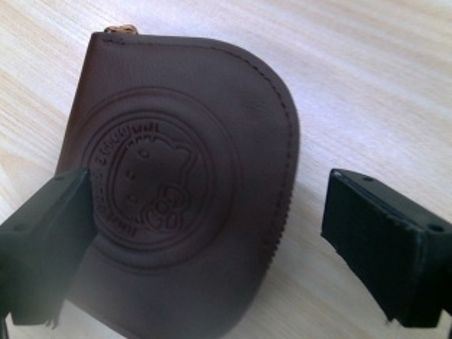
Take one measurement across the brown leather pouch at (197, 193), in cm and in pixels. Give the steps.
Actual size ≈ 8.5 cm
Edges: (58, 166), (286, 211)
Apparent size = √((286 - 58)² + (211 - 166)²) = 232 px
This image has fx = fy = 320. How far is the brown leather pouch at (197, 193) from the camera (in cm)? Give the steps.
Distance = focal length × actual size / apparent size = 320 × 8.5 / 232 = 11.7 cm
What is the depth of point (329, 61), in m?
0.124
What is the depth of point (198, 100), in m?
0.105
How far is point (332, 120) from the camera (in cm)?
12.3
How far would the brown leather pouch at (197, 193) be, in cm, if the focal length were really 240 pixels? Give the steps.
Distance = focal length × actual size / apparent size = 240 × 8.5 / 232 = 8.8 cm
